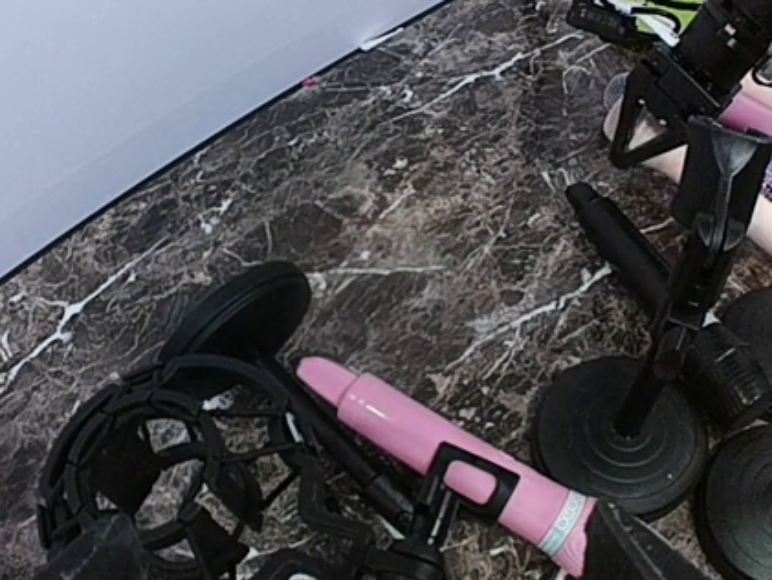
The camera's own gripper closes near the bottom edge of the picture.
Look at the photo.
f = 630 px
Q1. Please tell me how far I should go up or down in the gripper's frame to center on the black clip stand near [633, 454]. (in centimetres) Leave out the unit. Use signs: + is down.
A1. +16.5

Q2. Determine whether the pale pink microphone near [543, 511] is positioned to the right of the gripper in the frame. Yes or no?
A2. Yes.

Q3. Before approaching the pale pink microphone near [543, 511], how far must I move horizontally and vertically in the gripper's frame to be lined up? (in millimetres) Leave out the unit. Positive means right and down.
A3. (+95, +163)

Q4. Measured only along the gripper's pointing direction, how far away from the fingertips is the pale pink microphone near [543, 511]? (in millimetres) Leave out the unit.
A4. 138

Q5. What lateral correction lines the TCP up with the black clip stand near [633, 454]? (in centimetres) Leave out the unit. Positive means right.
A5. +16.0

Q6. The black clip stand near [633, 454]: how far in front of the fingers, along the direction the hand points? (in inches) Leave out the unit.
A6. 6.9

